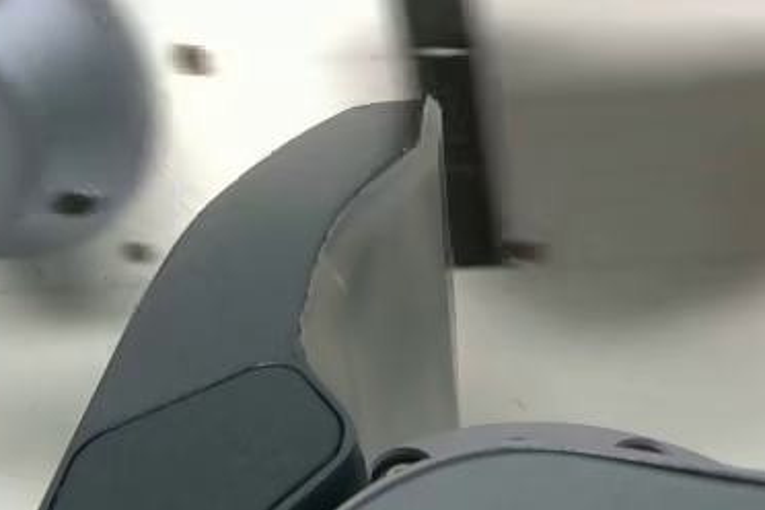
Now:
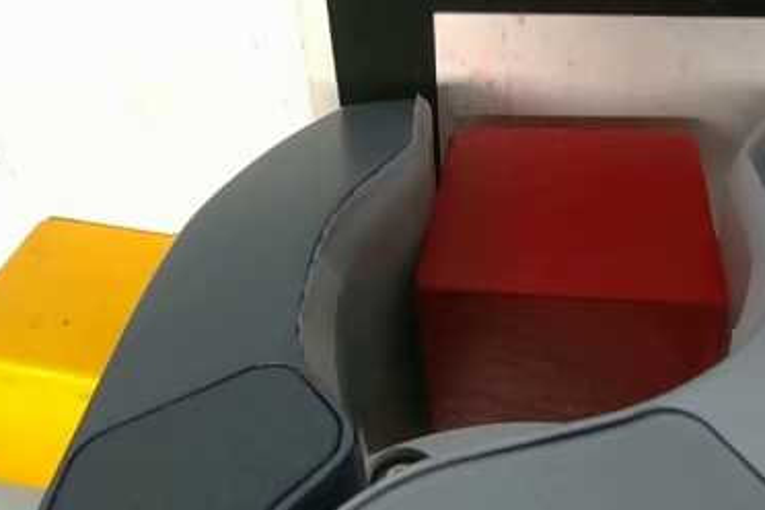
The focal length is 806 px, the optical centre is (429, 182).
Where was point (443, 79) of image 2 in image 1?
out of view
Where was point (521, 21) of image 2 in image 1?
out of view
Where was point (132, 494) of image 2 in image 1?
on the gripper
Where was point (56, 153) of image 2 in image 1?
out of view
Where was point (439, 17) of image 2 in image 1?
out of view
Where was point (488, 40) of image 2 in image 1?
out of view
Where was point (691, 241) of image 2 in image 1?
out of view
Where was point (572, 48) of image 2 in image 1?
out of view
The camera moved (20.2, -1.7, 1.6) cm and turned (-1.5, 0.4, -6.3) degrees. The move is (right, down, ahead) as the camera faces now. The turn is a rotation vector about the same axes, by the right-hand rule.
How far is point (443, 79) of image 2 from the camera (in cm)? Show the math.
Match in image 1: out of view, so can't triangulate
Estimated depth ≈ 14.1 cm
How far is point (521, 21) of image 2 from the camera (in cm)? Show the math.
Match in image 1: out of view, so can't triangulate
Estimated depth ≈ 13.3 cm
